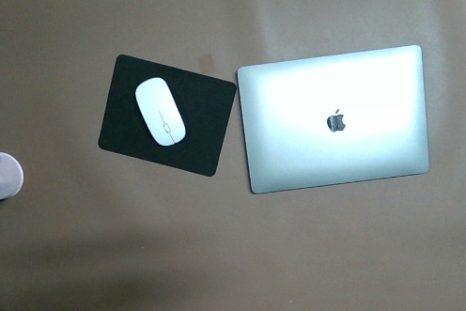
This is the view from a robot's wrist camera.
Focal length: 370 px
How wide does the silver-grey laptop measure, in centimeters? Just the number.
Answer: 20.9
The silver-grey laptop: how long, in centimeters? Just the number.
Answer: 30.1
